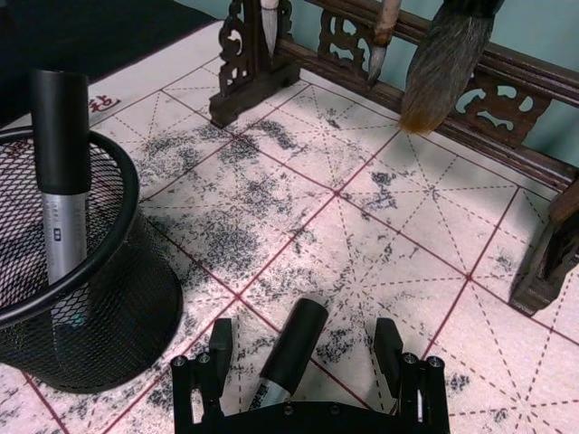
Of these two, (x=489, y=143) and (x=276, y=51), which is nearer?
(x=489, y=143)

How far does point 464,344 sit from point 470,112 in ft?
0.427

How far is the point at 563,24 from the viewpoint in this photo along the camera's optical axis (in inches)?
9.36

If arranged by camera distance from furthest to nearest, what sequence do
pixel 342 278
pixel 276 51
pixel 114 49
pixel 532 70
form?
1. pixel 114 49
2. pixel 276 51
3. pixel 342 278
4. pixel 532 70

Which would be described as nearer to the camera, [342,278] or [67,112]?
[67,112]

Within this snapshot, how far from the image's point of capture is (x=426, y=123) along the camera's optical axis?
0.651ft

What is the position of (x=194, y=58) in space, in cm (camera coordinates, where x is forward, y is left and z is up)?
(35.4, 9.2, 15.9)

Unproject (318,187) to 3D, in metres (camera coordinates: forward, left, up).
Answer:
(0.256, -0.023, 0.021)

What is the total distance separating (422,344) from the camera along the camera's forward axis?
0.629 ft

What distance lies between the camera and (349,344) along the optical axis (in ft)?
0.627

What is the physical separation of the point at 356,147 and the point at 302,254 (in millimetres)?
108

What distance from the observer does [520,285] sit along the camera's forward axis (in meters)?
0.206

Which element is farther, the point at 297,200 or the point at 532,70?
the point at 297,200

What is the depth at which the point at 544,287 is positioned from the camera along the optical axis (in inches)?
7.52

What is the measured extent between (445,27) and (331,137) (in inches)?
5.34

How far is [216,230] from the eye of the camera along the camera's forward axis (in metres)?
0.233

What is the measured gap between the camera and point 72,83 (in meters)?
0.124

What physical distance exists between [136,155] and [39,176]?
0.147 meters

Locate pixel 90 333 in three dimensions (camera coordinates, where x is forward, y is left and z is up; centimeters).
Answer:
(13.6, 7.6, -4.5)

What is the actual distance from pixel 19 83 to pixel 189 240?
0.247 m

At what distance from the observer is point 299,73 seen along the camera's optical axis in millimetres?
331

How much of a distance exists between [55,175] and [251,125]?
185 millimetres

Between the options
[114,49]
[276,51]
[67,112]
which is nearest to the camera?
[67,112]
